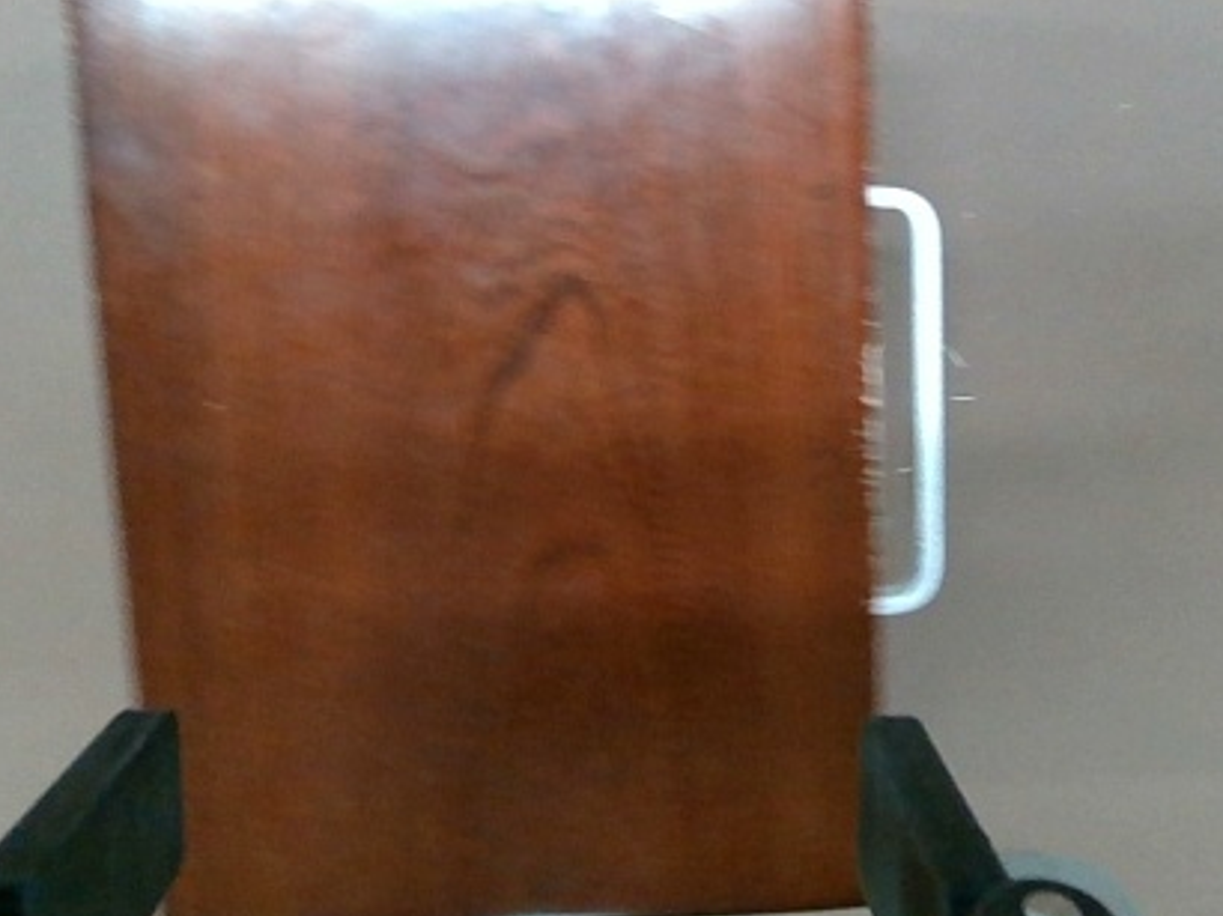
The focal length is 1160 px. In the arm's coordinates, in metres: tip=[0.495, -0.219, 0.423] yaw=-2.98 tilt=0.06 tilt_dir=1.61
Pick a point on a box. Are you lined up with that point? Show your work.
Box: pixel (481, 413)
Where the gripper would land: (568, 393)
Offset right in the image ≈ -0.028 m
Offset up in the image ≈ -0.007 m
Image right, in the arm's axes = (cos(yaw), sin(yaw)) = (cos(-2.98), sin(-2.98)) = (-0.987, -0.161)
Image up, in the arm's axes = (-sin(yaw), cos(yaw)) = (0.161, -0.987)
Move = offset right × image right + offset up × image up = -0.028 × (-0.987, -0.161) + (-0.007) × (0.161, -0.987) = (0.027, 0.011) m
Target = tip + move = (0.495, -0.219) + (0.027, 0.011) = (0.522, -0.208) m
Length of the move = √(0.027² + 0.011²) = 0.029 m
Lined up (within 0.02 m)? 0.029 ≥ 0.02, so no
